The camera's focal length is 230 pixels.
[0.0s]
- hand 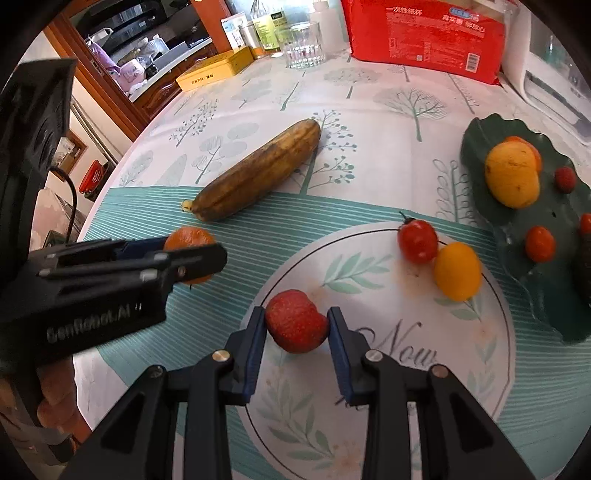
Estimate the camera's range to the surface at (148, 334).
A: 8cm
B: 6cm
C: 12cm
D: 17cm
D
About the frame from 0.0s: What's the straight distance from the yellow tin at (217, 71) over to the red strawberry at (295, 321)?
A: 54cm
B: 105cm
A
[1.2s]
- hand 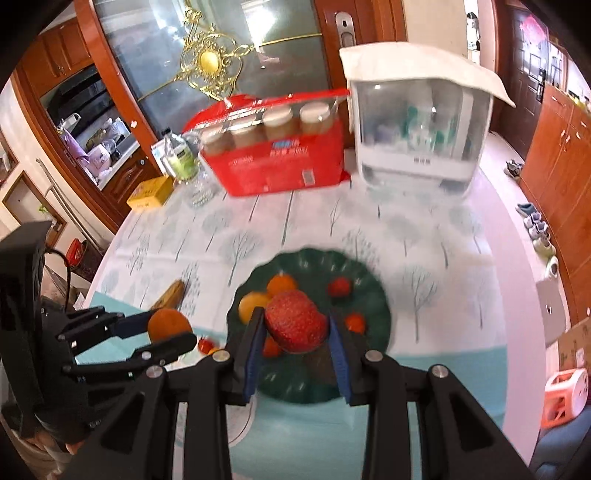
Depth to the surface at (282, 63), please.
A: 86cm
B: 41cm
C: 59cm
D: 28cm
B
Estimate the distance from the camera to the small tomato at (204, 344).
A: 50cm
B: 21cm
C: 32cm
C
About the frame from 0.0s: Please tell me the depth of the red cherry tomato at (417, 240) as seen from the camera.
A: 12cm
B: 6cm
A
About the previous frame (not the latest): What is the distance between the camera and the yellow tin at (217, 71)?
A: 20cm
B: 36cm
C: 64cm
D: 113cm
B
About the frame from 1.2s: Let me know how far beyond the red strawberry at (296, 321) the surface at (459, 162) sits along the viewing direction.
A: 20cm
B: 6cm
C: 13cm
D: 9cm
A
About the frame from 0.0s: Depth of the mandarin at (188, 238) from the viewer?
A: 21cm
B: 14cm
B
